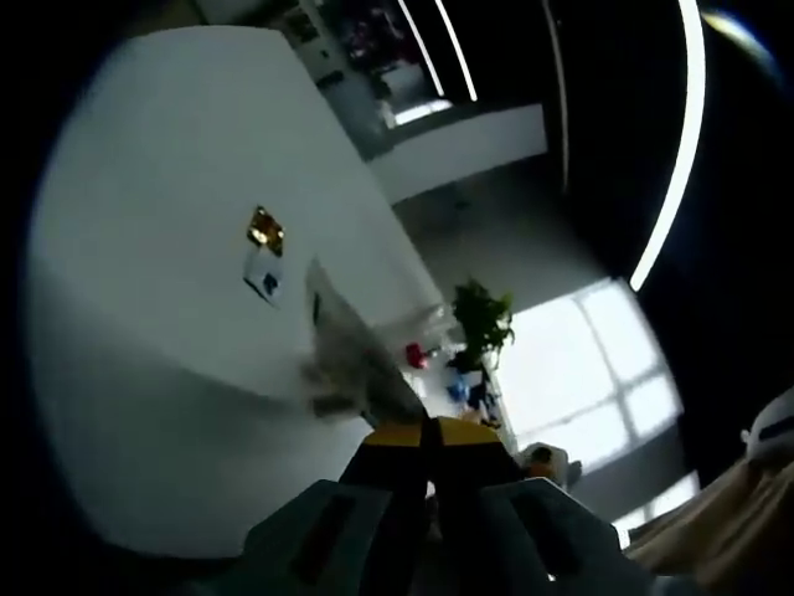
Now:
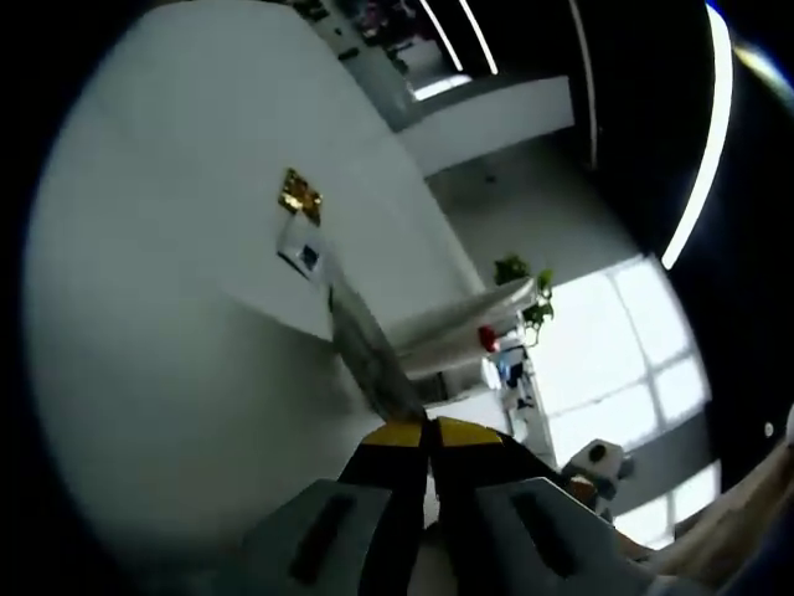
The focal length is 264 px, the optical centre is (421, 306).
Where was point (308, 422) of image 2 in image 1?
[262, 416]
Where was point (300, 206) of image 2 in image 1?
[265, 240]
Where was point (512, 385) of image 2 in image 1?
[475, 406]
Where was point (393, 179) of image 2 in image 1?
[357, 209]
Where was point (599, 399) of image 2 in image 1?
[568, 418]
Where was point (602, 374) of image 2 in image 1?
[569, 395]
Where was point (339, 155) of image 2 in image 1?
[305, 189]
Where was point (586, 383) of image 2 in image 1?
[553, 404]
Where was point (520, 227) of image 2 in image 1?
[488, 253]
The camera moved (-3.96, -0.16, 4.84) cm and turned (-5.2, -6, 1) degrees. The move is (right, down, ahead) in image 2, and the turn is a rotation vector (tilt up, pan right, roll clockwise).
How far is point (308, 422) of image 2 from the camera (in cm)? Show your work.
Match in image 1: (262, 416)
Lens distortion: too large to triangulate
Depth ≈ 16.8 cm
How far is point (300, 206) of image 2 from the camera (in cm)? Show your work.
Match in image 1: (265, 240)
Lens distortion: too large to triangulate
Depth ≈ 24.7 cm
